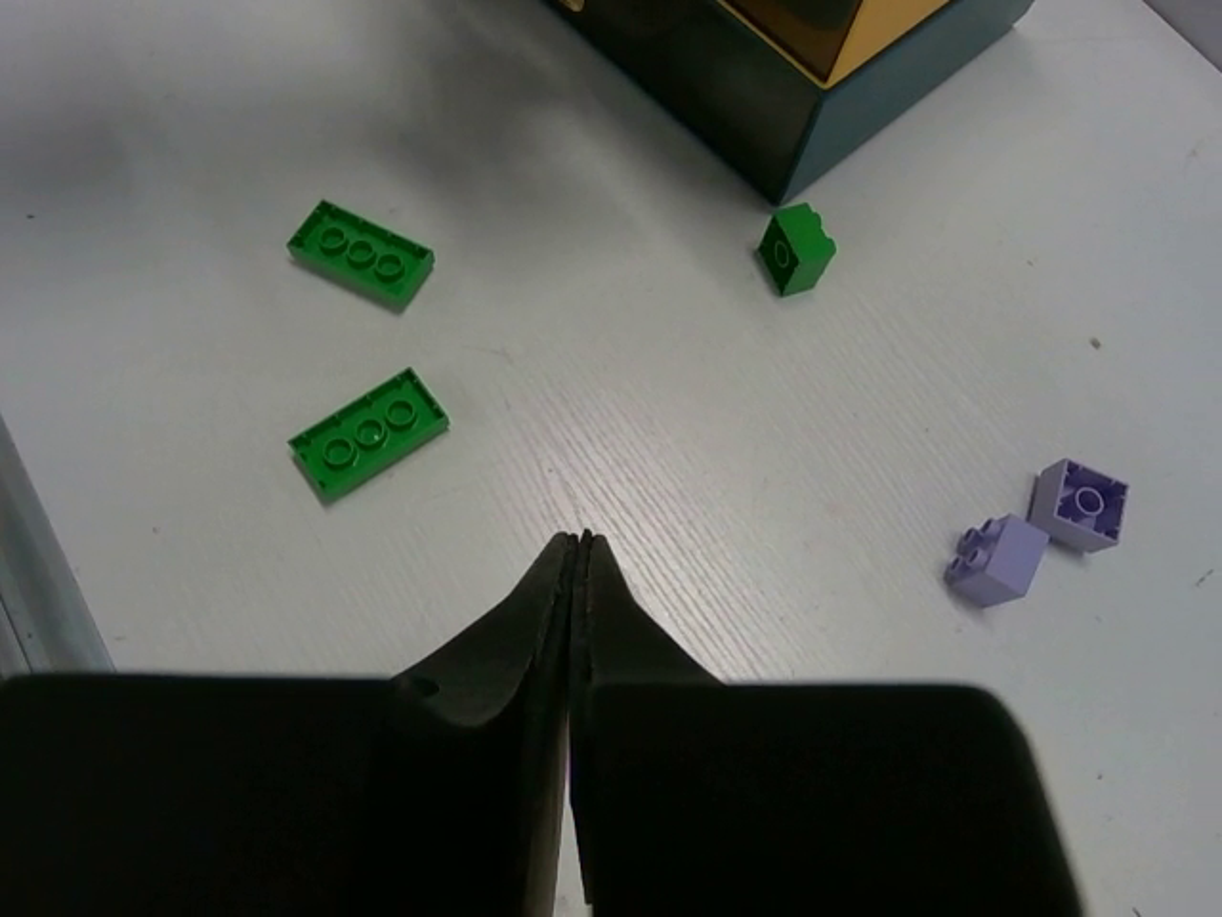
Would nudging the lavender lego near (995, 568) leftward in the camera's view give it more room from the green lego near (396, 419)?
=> no
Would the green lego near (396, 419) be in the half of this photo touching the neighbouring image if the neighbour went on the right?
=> no
